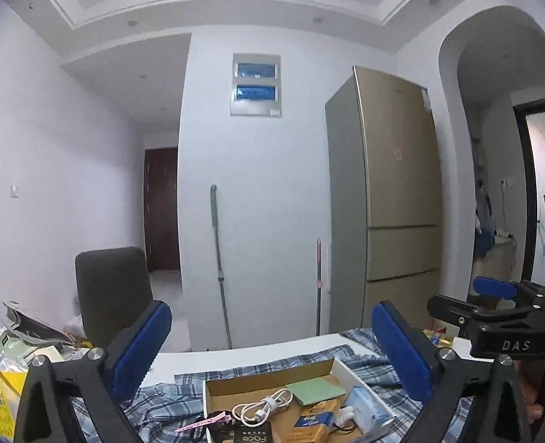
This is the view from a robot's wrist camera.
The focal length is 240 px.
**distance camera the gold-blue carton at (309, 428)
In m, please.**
0.221

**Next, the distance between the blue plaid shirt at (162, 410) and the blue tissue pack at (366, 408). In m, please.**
0.298

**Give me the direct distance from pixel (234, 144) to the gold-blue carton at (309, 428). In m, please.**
1.423

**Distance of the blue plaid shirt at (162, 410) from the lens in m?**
0.249

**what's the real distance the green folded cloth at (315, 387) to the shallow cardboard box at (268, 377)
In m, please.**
0.081

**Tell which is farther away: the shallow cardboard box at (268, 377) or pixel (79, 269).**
pixel (79, 269)

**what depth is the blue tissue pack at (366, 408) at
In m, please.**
0.236

